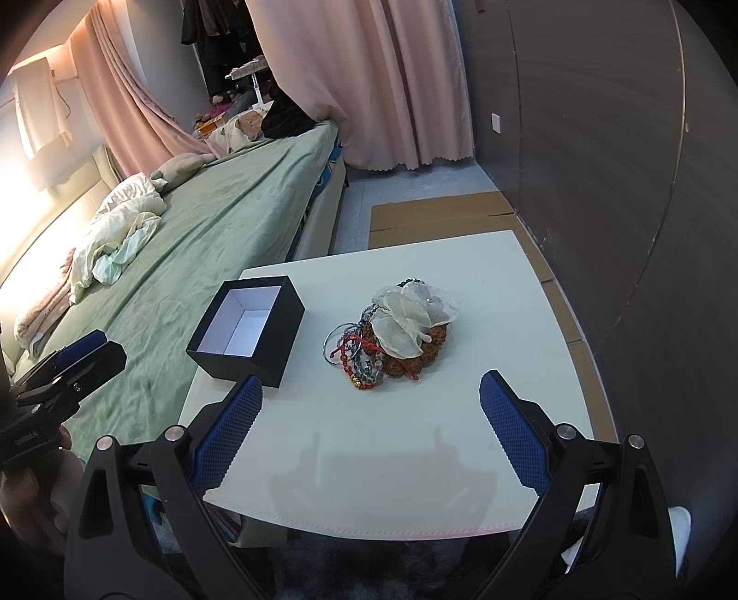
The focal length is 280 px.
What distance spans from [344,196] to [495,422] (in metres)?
1.661

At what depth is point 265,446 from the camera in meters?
0.239

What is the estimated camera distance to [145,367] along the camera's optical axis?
351 mm

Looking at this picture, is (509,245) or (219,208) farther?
(219,208)

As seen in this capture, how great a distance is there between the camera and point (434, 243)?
398 mm

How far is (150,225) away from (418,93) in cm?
145.8

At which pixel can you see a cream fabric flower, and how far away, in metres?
(411, 323), 0.258 metres

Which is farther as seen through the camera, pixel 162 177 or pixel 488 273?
pixel 162 177

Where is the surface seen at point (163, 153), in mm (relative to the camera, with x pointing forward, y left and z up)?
(1496, 1528, 1051)

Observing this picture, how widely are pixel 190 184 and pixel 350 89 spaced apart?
1.048 metres

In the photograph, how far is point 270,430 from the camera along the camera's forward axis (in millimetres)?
252

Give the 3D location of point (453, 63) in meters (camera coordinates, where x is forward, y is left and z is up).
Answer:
(1.111, -0.458, 1.270)

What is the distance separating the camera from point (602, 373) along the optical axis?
0.559 m

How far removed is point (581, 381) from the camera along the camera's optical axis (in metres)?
0.586

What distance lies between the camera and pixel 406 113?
132.9 cm

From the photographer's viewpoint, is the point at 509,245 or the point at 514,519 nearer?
the point at 514,519

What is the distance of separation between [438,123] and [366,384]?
1603 millimetres

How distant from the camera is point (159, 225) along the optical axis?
907 mm
